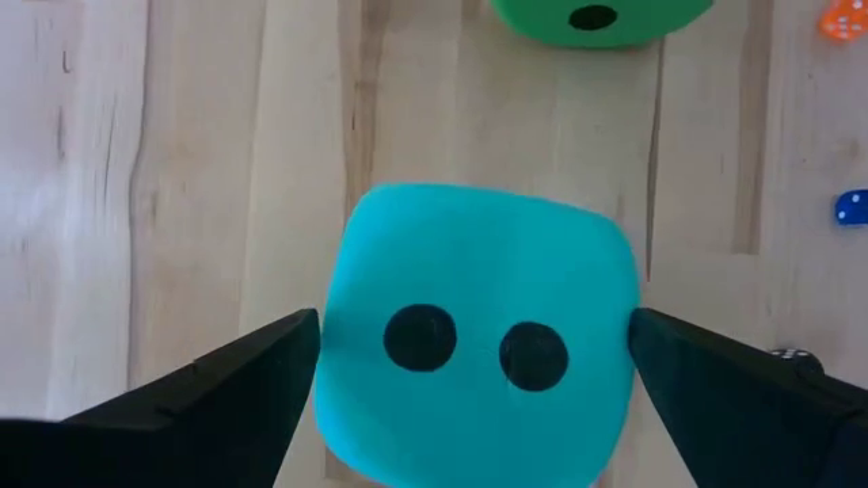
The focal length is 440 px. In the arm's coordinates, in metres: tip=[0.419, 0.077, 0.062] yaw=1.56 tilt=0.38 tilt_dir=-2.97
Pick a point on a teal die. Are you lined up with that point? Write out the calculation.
Teal die: at (475, 339)
Spot straight below the gripper: (478, 324)
Gap right in the picture ≈ -0.001 m
Gap up in the picture ≈ -0.003 m
Picture right, in the arm's axes = (cos(yaw), sin(yaw)) = (cos(1.56), sin(1.56)) = (0.011, 1.000)
Picture up, in the arm's axes = (-sin(yaw), cos(yaw)) = (-1.000, 0.011)
Move = gap right × picture right + gap up × picture up = -0.001 × (0.011, 1.000) + (-0.003) × (-1.000, 0.011) = (0.003, -0.001) m
New position = tip + move = (0.419, 0.077) + (0.003, -0.001) = (0.422, 0.076) m
Length of the move = √(0.003² + (-0.001)²) = 0.003 m
Lined up (within 0.02 m)? 0.003 < 0.02, so yes
